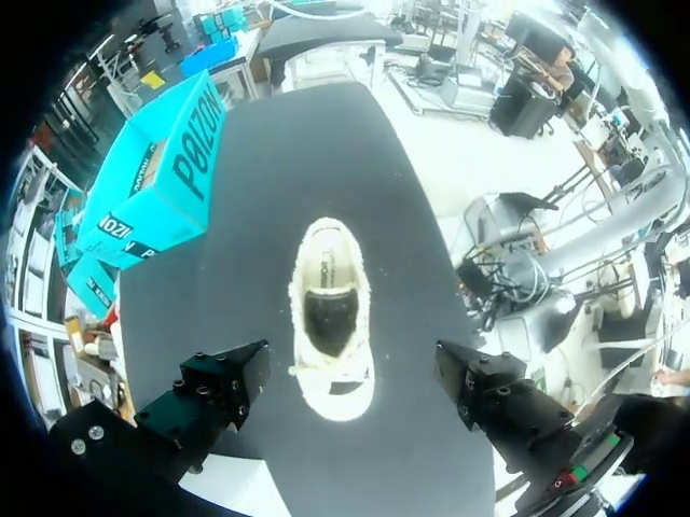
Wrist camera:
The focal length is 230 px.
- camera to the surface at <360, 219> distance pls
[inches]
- Maybe 13.8 in.
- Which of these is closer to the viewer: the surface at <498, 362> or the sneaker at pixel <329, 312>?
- the surface at <498, 362>
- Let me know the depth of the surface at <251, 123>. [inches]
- It's roughly 16.7 in from the lens.
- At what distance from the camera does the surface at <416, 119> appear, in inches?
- Maybe 56.0 in.
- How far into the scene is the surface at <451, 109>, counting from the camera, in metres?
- It's about 1.375 m away.
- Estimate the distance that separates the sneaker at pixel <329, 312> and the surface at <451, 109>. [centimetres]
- It comes to 191.0 cm.
